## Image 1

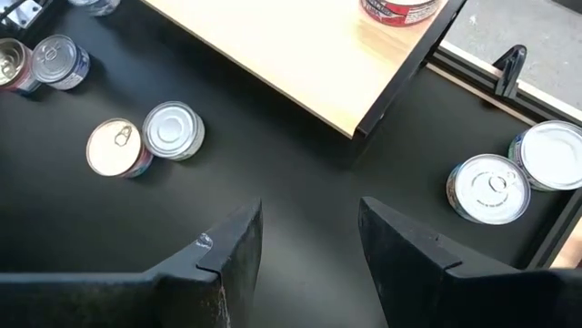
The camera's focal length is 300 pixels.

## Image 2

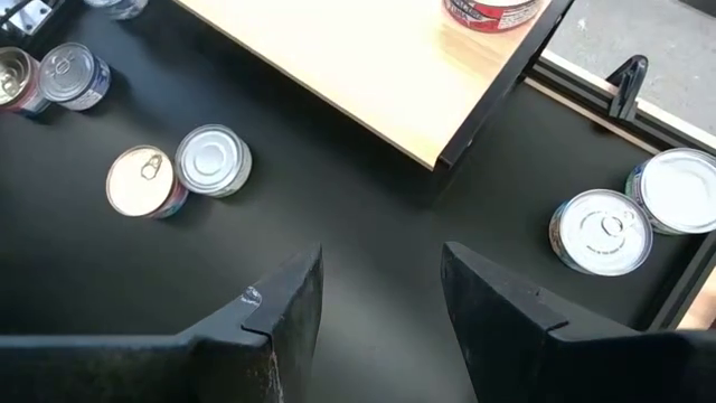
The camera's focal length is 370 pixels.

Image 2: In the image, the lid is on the left.
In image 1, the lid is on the left.
